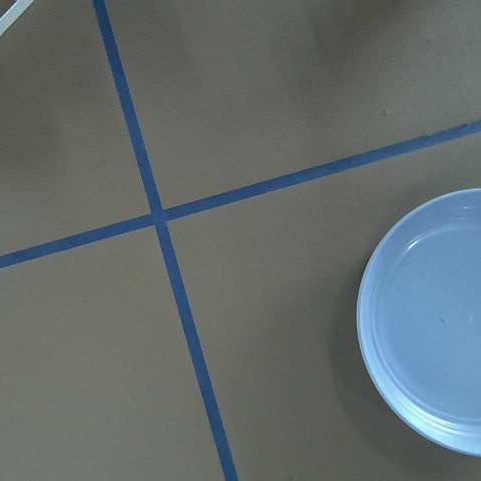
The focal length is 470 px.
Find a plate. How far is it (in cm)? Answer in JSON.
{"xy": [447, 322], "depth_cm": 36.7}
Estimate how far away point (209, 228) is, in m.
0.377
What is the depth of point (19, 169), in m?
0.385
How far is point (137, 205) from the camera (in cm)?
38.0
